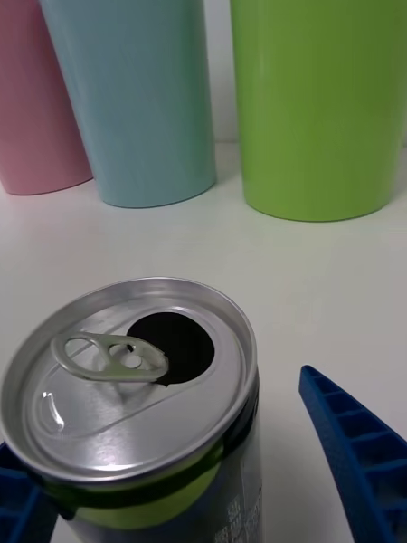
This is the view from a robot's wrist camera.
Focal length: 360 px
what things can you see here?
there's an opened drink can, a pink, a light blue and a green container, and blue gripper fingers on a white surface.
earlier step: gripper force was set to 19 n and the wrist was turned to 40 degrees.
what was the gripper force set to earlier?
the gripper force was set to 19 n.
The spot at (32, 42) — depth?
about 0.39 m
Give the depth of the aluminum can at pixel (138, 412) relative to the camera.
about 0.06 m
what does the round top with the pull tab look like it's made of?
it looks like shiny silver metal.
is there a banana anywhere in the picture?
no, there's no banana in view.
